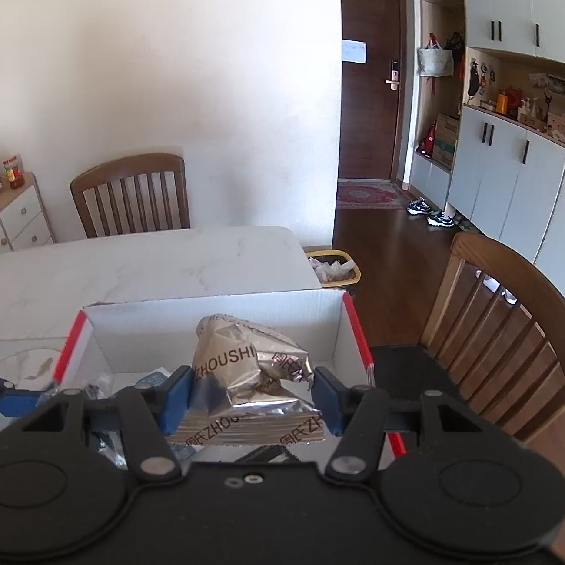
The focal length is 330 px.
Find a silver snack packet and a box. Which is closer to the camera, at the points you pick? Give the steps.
Silver snack packet: at (240, 403), depth ≈ 12.3 cm
Box: at (446, 126), depth ≈ 186.7 cm
Compare the depths: 12.3 < 186.7
Closer to the camera: silver snack packet
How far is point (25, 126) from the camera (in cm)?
93.8
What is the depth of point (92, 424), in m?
0.08
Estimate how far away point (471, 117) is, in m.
1.55
